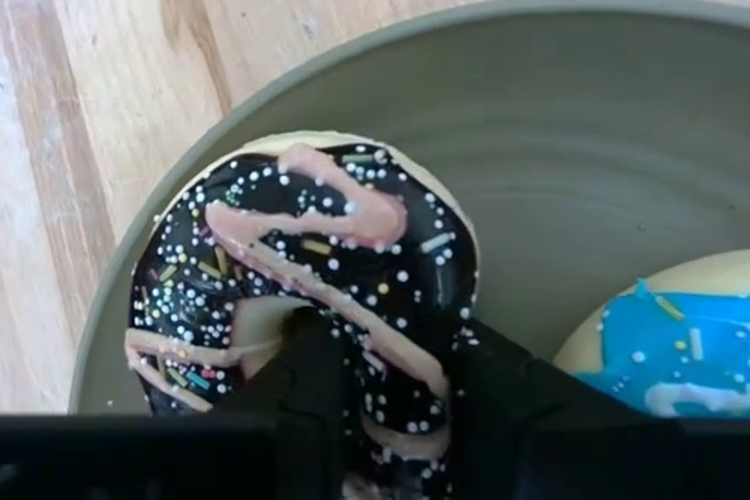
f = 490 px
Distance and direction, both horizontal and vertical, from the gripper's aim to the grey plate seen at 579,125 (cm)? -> 3.6 centimetres to the right and 4.2 centimetres up
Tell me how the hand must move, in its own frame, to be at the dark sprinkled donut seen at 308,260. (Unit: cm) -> 1.6 centimetres to the left, 2.3 centimetres up and 2.1 centimetres back
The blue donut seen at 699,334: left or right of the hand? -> right
